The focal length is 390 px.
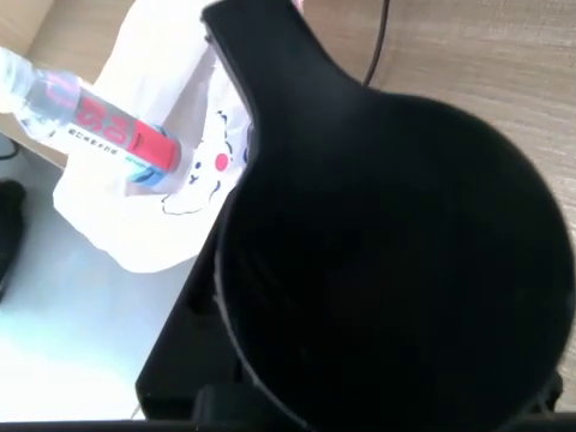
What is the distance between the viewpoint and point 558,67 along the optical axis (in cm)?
28.5

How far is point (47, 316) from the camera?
147.2 cm

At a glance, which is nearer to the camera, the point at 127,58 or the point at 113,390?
the point at 127,58

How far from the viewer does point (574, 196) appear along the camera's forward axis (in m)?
0.255

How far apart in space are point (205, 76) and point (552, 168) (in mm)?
344

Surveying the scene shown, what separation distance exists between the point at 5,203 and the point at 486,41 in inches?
76.73

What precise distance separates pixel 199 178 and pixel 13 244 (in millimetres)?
1767

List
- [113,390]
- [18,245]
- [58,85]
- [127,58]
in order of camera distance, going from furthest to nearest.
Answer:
[18,245]
[113,390]
[127,58]
[58,85]

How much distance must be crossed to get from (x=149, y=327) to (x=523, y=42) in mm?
1243

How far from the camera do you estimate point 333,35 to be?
386 mm

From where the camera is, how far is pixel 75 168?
1.254ft

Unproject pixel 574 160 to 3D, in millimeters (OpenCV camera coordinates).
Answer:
(192, -37, 261)

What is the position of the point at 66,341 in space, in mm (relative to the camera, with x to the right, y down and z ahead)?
(-792, 449, 1380)

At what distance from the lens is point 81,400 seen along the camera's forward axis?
126.2cm

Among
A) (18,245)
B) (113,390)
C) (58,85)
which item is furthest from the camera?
(18,245)

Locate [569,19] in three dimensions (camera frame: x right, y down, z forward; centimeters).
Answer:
(21.1, -14.7, 29.2)

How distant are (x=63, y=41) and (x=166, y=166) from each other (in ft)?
1.520

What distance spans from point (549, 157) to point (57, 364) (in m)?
1.583

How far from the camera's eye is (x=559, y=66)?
0.284 meters

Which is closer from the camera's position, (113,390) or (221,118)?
(221,118)

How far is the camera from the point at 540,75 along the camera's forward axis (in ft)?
0.946

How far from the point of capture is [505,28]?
312 mm

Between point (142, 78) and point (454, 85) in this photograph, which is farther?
point (142, 78)
